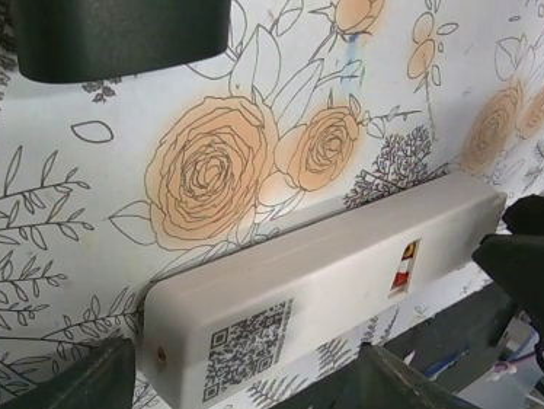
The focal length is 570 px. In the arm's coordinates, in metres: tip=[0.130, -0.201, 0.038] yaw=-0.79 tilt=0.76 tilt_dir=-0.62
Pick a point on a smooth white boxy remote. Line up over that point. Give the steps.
Smooth white boxy remote: pixel (320, 294)
Where the gripper would land: (241, 350)
Error right in the picture ≈ 0.030 m
Error up in the picture ≈ 0.002 m
Picture right, in the arm's axes = (cos(yaw), sin(yaw)) = (cos(-0.79), sin(-0.79)) = (0.704, -0.710)
Picture up, in the arm's axes = (-sin(yaw), cos(yaw)) = (0.710, 0.704)
Move = error right × picture right + error up × picture up = 0.030 × (0.704, -0.710) + 0.002 × (0.710, 0.704) = (0.023, -0.020) m
New position = tip + move = (0.130, -0.201) + (0.023, -0.020) = (0.153, -0.221) m
Length of the move = √(0.023² + (-0.020)²) = 0.030 m
Already lined up (within 0.02 m)? 0.030 ≥ 0.02, so no
